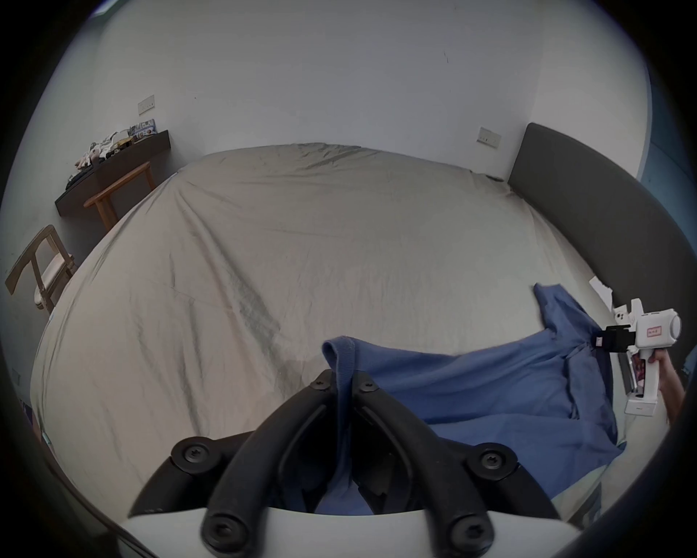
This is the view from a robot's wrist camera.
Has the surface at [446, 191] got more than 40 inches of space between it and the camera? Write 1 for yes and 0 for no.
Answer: 0
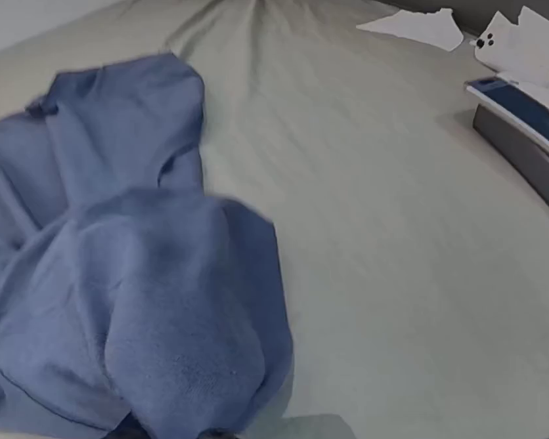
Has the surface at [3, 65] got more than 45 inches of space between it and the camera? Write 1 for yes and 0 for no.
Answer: 0
